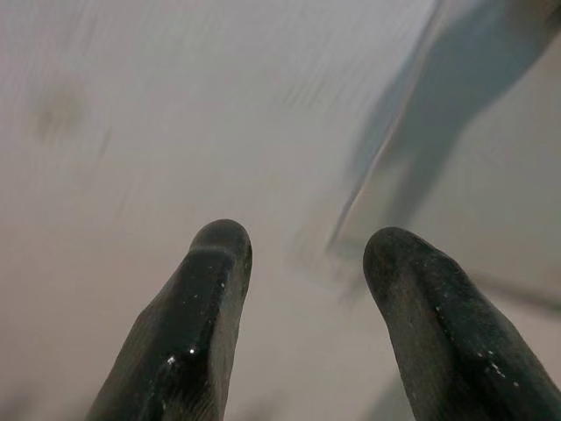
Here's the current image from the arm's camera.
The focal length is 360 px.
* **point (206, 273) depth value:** 7.0 cm
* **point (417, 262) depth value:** 7.6 cm
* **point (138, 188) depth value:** 19.0 cm
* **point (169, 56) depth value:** 15.5 cm
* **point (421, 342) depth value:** 7.0 cm
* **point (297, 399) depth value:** 28.0 cm
